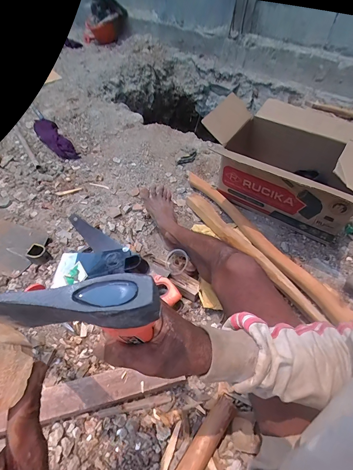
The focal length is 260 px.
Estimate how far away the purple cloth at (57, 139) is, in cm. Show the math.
Edges: (36, 119), (70, 159)
Physical size ≈ 23.1 cm
Size in the image = √((70 − 36)² + (159 − 119)²) = 52 px
Distance from the camera = focal length × physical size ÷ size in the image = 260 × 23.1 ÷ 52 = 115.5 cm
